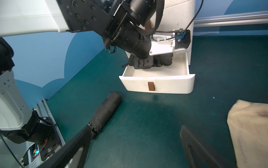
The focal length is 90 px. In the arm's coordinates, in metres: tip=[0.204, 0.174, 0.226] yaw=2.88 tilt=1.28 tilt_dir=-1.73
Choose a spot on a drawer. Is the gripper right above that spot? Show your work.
Drawer: pixel (170, 86)
Going straight down, the gripper lands at: (162, 164)
Offset right in the image ~ 0.074 m
Offset up in the image ~ 0.190 m
Image right, in the arm's axes = (cos(yaw), sin(yaw)) = (cos(2.88), sin(2.88)) = (-0.966, 0.259)
Image up, in the arm's axes = (-sin(yaw), cos(yaw)) = (-0.259, -0.966)
Move = offset right * image right + offset up * image up = 0.074 * (-0.966, 0.259) + 0.190 * (-0.259, -0.966) = (-0.121, -0.164) m
Target = tip + move = (0.204, 0.174) + (-0.121, -0.164) = (0.083, 0.010) m
Distance to move = sqrt((-0.121)**2 + (-0.164)**2) = 0.204 m
Lined up (within 0.02 m)? 0.204 >= 0.02, so no
